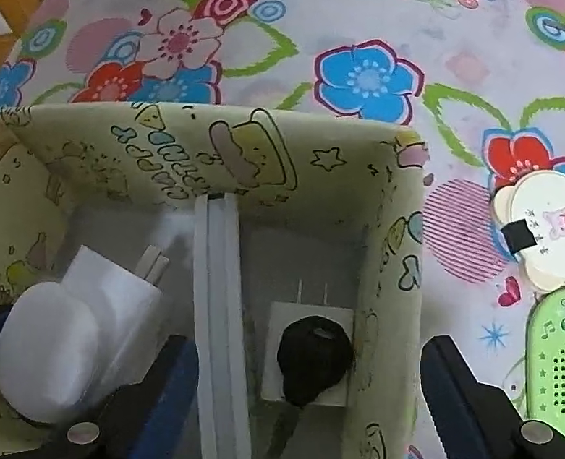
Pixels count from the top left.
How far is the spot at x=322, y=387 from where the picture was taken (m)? I'd say 0.182 meters.
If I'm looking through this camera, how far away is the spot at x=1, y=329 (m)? I'd say 0.159 meters.
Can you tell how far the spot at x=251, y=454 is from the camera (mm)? The spot at x=251, y=454 sits about 157 millimeters away.
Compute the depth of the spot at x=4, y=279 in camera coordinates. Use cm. Roughly 19.2 centimeters from the viewpoint.
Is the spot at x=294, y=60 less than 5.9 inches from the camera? No.
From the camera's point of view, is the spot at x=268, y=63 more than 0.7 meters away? No.
